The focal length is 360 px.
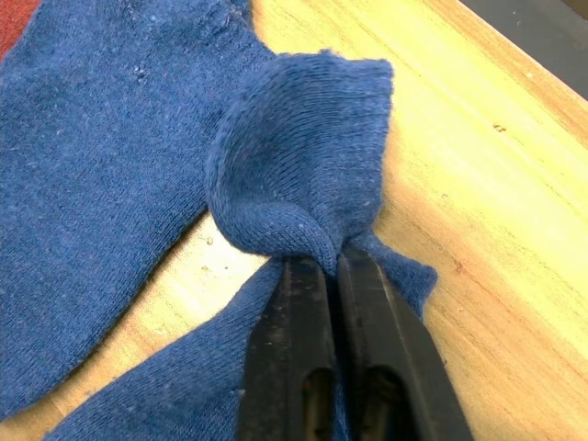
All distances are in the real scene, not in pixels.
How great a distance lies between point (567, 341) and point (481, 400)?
1.14 inches

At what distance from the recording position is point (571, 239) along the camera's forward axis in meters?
0.10

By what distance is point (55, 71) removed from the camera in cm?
10.9

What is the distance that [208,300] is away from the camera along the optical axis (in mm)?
102

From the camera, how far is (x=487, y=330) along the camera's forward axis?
0.10 meters

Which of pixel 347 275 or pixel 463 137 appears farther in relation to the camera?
pixel 463 137

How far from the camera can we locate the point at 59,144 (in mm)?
105

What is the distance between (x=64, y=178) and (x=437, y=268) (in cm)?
11.1

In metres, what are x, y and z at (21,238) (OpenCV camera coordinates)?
(-0.078, 0.006, 0.101)

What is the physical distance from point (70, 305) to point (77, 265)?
1.1 cm

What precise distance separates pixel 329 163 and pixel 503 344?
70 mm

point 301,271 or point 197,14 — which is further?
point 197,14

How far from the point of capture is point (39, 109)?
107 millimetres

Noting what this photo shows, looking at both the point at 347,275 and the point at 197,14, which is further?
the point at 197,14

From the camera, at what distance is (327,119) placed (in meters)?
0.10

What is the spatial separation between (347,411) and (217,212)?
0.184 ft

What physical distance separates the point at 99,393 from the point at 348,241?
78 mm

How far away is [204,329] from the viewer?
96mm

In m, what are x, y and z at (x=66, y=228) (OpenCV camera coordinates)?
(-0.066, 0.003, 0.101)

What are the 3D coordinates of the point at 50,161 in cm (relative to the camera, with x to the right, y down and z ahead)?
(-7.3, -1.7, 10.5)

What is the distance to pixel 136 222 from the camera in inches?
3.93
